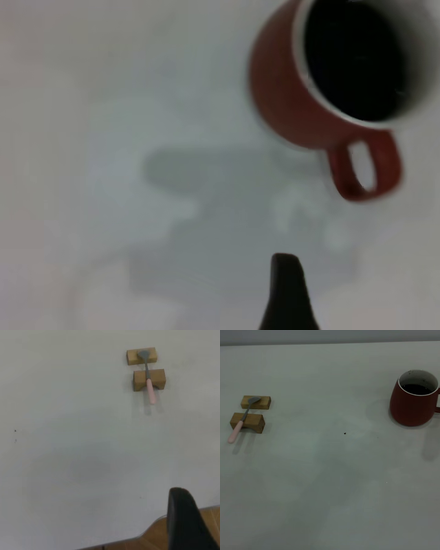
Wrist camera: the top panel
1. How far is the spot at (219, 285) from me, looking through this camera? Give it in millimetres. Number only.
282
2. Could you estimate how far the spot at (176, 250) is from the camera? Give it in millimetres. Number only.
277
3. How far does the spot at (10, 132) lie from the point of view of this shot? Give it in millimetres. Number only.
259
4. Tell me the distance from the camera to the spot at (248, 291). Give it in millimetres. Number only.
286
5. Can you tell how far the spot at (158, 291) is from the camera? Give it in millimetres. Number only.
274
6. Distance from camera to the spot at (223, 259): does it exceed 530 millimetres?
no
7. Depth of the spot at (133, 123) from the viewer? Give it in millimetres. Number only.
273
